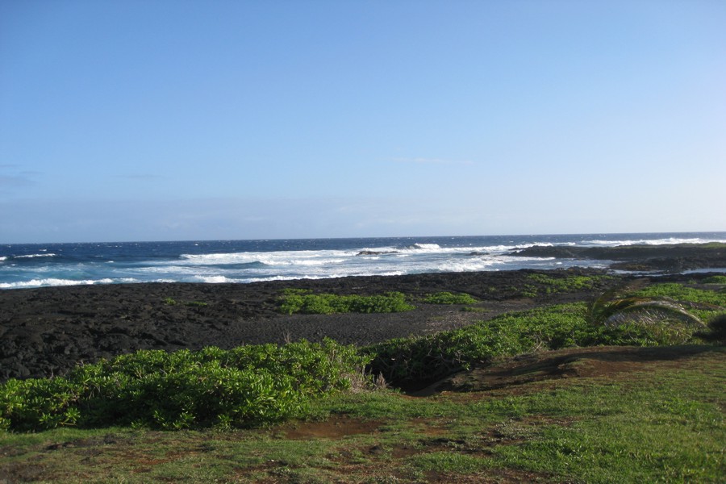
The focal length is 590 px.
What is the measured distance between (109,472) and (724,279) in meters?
28.7

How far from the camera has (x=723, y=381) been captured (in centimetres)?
702

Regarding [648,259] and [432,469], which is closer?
[432,469]

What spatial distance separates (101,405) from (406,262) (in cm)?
4872

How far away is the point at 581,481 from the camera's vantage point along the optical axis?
4074 mm

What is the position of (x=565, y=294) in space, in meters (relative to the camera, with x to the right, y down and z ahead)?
(8.77, 2.29, 25.72)

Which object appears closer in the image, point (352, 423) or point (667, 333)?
point (352, 423)

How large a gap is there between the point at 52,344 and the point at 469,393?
1152cm

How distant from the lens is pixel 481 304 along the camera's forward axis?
73.9ft

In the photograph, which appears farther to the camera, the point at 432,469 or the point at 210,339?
the point at 210,339

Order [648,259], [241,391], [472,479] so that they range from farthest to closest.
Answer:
[648,259] > [241,391] > [472,479]

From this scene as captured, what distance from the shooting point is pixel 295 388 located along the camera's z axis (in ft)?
23.8

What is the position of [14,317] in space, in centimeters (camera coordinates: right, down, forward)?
(-1094, 237, 1858)

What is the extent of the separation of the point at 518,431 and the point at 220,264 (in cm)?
4886

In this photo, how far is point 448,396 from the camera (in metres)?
7.75

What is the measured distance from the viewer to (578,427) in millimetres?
5383

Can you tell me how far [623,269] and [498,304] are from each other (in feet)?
75.6

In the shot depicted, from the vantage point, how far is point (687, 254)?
53.8 meters

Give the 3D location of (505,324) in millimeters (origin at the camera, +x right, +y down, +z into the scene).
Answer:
(2952, 1714, 12281)

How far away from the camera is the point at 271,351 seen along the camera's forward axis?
7.70 meters

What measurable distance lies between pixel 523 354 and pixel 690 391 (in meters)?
3.37

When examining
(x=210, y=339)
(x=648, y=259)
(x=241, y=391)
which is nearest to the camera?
(x=241, y=391)

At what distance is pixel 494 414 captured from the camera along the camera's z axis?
6.28m
